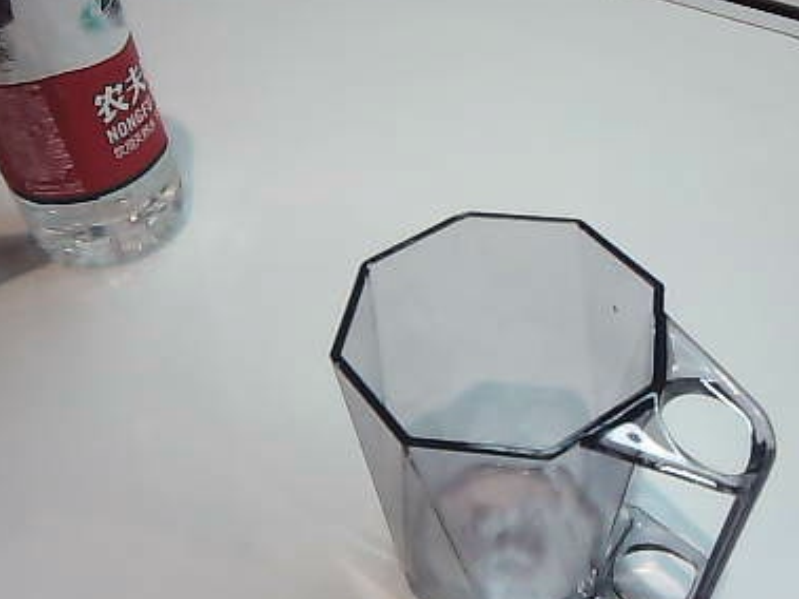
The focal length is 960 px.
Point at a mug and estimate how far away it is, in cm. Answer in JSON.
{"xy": [517, 418], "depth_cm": 29.5}
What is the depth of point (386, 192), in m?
0.419
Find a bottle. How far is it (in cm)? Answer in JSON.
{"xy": [66, 100], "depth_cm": 34.1}
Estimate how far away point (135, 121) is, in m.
0.365
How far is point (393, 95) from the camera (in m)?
0.471
